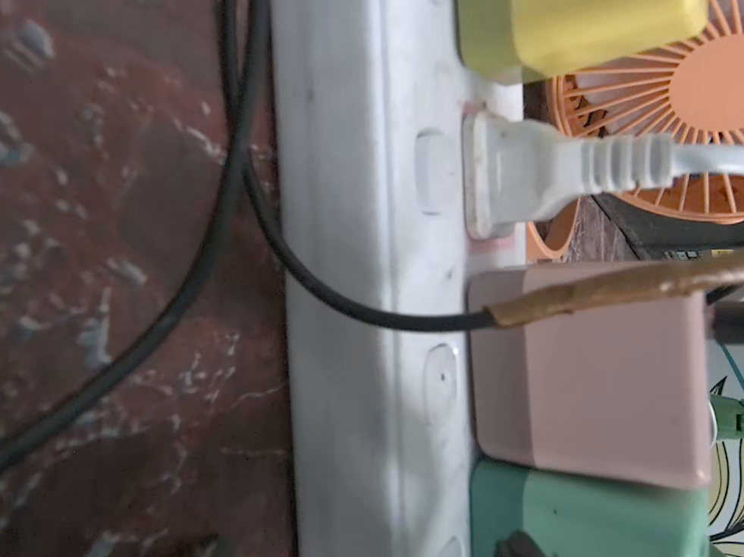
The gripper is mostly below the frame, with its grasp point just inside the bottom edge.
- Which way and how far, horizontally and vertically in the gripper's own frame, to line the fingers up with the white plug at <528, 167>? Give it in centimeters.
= 3.6 to the right and 5.6 up
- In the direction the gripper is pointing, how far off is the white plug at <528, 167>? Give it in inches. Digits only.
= 1.8
